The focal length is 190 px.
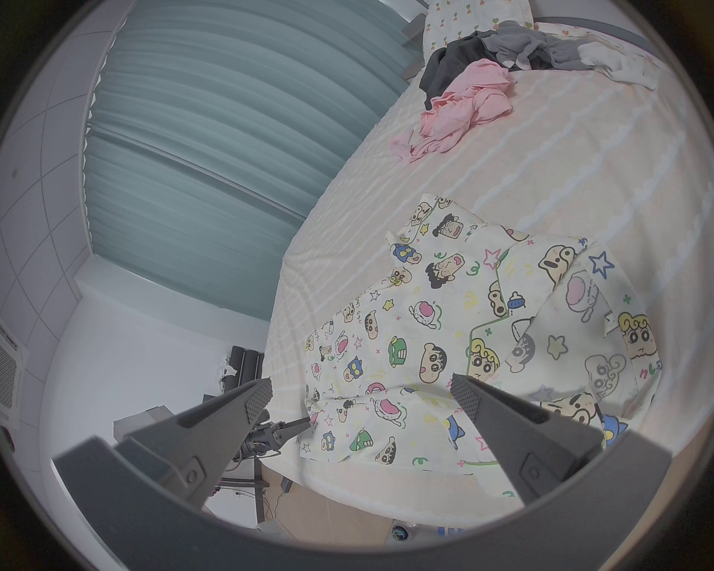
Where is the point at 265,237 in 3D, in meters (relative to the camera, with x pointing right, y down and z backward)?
(-0.824, -0.436, -1.610)

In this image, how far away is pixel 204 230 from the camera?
1423 millimetres

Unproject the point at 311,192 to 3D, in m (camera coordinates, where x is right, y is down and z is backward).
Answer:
(-0.353, -0.734, -1.408)

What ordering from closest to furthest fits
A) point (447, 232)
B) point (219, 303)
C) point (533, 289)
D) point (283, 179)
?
1. point (533, 289)
2. point (447, 232)
3. point (283, 179)
4. point (219, 303)

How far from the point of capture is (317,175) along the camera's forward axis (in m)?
1.317

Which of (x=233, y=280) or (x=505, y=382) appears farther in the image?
(x=233, y=280)

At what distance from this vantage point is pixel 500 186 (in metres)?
0.225

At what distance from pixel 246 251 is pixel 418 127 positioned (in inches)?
68.54

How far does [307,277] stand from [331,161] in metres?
0.993

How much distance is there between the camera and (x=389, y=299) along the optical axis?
34.1 centimetres

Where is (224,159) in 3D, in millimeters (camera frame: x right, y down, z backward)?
(-977, -932, -1080)

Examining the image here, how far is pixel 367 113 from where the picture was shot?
1.036 m

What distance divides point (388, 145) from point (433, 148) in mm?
268

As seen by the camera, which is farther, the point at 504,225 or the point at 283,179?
the point at 283,179

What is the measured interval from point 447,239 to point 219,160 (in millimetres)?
1647

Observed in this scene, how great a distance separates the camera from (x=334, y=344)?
44.4 cm

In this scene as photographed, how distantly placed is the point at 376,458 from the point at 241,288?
2.249 metres

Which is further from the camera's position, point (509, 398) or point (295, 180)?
point (295, 180)

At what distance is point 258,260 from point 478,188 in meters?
1.918

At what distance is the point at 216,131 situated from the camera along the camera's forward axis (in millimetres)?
924

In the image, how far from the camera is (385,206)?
1.578ft

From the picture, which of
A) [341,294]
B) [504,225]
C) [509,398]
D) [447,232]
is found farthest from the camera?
[341,294]

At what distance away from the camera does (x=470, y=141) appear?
0.296 meters
